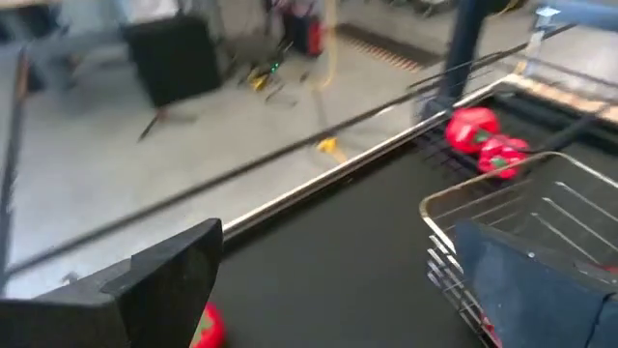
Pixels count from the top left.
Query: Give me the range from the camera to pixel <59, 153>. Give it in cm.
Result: 206.3
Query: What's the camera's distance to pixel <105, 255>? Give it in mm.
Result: 1453
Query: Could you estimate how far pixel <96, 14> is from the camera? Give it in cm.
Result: 215.7
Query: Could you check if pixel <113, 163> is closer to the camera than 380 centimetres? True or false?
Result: True.
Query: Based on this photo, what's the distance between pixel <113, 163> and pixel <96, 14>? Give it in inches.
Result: 43.2
